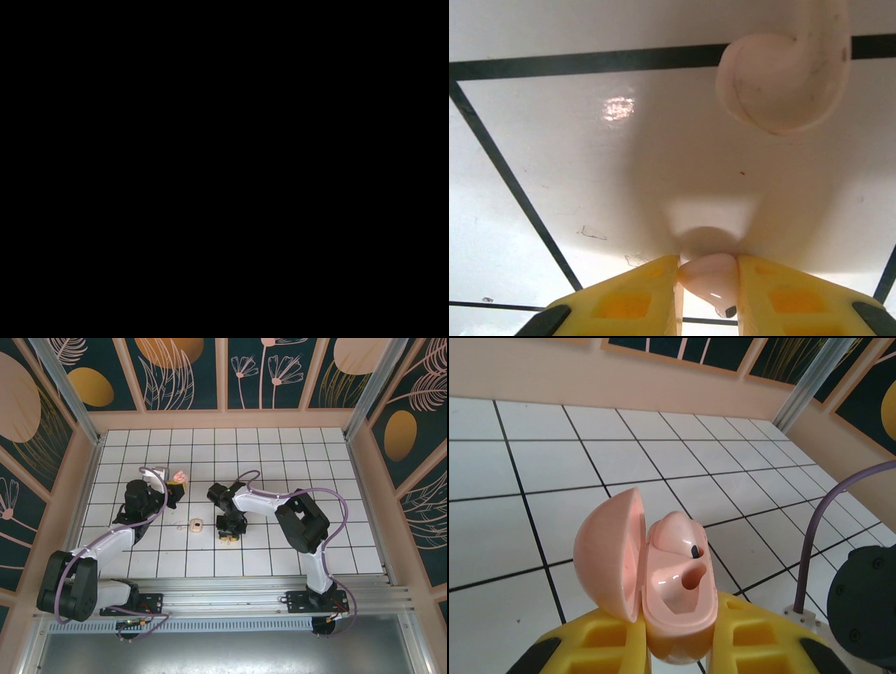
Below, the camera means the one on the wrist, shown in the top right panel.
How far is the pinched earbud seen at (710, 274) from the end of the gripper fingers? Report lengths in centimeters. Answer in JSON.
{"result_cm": 1.2}
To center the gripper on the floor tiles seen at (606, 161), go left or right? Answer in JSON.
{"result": "left"}
